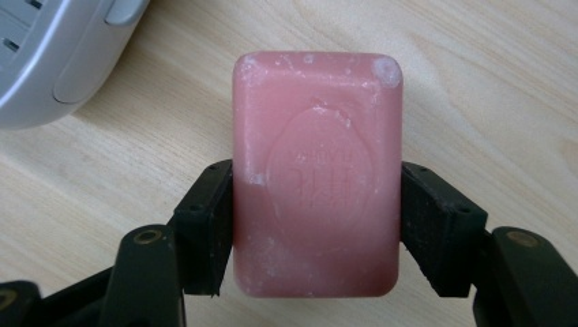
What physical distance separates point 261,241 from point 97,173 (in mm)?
105

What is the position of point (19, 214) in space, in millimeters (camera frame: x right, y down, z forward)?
(-132, 25, 144)

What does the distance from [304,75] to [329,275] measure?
5.6 cm

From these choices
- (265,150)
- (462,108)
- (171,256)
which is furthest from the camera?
(462,108)

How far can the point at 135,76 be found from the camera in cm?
13.9

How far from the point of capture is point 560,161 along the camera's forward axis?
14.0 centimetres

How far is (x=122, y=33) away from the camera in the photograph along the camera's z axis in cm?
10.3

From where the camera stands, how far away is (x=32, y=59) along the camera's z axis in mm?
79

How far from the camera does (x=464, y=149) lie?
14.0 cm

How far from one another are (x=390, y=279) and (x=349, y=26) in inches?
4.31

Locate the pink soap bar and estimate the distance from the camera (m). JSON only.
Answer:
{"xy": [316, 175], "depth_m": 0.081}

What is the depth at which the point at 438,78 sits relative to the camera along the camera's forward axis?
5.41 inches

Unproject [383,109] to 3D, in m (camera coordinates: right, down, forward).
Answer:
(0.026, -0.015, 0.081)

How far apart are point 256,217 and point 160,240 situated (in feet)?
0.086

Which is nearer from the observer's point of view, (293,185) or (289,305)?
(293,185)

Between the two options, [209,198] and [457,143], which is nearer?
[209,198]

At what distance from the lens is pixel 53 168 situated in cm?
14.2

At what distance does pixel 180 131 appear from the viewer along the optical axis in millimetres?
141
